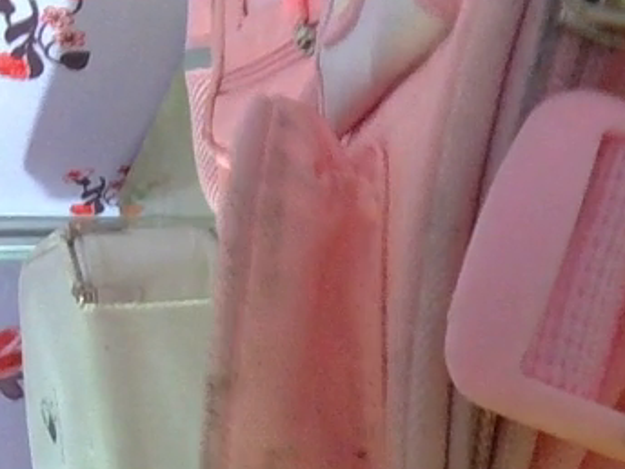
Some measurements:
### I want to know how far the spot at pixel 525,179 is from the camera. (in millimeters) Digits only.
70

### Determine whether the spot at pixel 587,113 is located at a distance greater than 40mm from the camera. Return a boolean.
True

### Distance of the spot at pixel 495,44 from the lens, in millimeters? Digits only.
77

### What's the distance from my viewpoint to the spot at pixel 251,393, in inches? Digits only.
3.8

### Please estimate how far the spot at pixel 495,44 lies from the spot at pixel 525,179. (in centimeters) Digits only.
1.7

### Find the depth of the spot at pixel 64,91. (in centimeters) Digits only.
57.0

